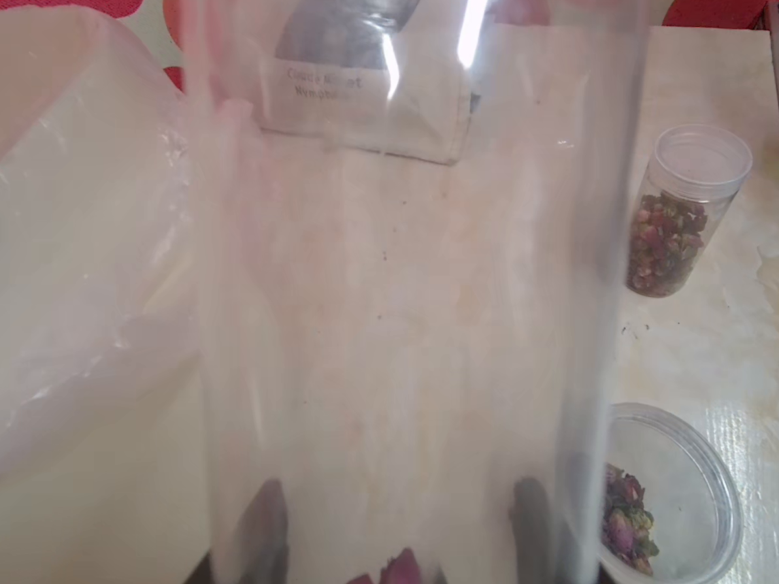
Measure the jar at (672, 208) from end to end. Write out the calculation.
True span ≈ 12.5 cm
Opposite edges: (629, 286), (718, 128)
Apparent span = sqrt((718 - 629)^2 + (286 - 128)^2) = 181 px
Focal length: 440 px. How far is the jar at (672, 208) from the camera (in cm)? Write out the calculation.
Distance from the camera = focal length * true span / apparent span = 440 * 12.5 / 181 = 30.4 cm
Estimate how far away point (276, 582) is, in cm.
21.3
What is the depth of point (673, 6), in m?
0.62
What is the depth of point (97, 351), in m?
0.13
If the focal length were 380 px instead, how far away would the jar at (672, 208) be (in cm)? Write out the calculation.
Distance from the camera = focal length * true span / apparent span = 380 * 12.5 / 181 = 26.2 cm
